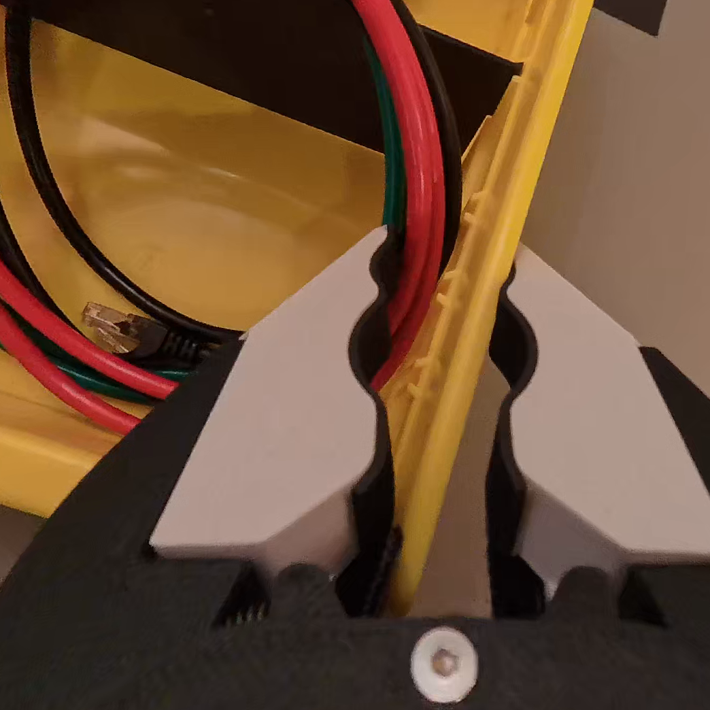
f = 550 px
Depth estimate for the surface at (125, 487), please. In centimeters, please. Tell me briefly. In this image, the depth of the surface at (125, 487) is roughly 7.8 cm.
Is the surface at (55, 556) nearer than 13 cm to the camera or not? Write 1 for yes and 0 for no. 1
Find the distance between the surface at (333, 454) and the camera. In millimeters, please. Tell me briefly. The depth of the surface at (333, 454) is 77 mm.
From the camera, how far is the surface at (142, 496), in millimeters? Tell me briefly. The estimated depth of the surface at (142, 496) from the camera is 76 mm.
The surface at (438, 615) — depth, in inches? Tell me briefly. The camera sees the surface at (438, 615) at a depth of 7.7 in.
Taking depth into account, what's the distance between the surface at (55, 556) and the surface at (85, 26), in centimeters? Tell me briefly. Measured point to point, the surface at (55, 556) and the surface at (85, 26) are 20.9 cm apart.
